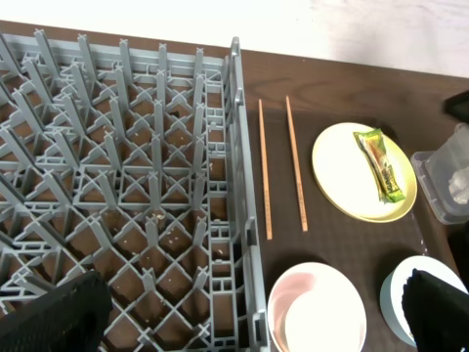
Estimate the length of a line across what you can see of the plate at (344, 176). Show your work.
Physical size: about 18.6 cm
Edges: (322, 132), (405, 214)
Size in the image = sqrt((405 - 322)^2 + (214 - 132)^2) = 117 px
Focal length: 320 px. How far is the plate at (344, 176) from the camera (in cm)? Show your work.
Distance = focal length * physical size / size in the image = 320 * 18.6 / 117 = 50.9 cm
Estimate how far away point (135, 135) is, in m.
0.464
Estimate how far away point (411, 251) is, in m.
0.483
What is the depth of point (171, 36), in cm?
58.4
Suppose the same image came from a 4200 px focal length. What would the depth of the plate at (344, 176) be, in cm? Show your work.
Distance = focal length * physical size / size in the image = 4200 * 18.6 / 117 = 667.7 cm
